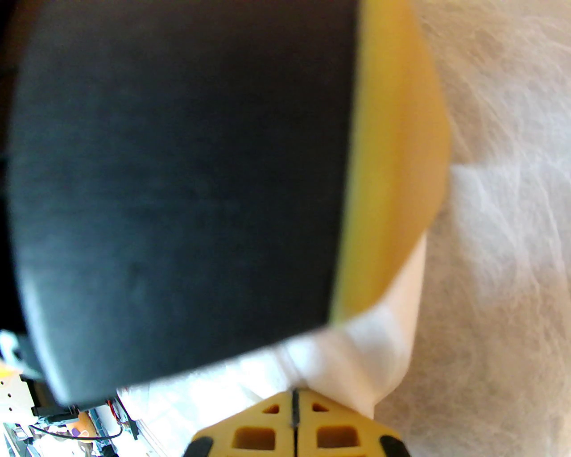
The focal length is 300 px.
> Where along the depth axis is the spot at pixel (x=434, y=409), counting from the camera?
7.0cm
> Determine whether the spot at pixel (x=452, y=373) is located at a distance greater than 3cm from the camera. (yes/no)
yes
> At what distance from the camera does the spot at pixel (x=267, y=367) appear?
10.2cm
> How far does the spot at pixel (x=317, y=358) lie from the point of view of this shot?
8.4cm
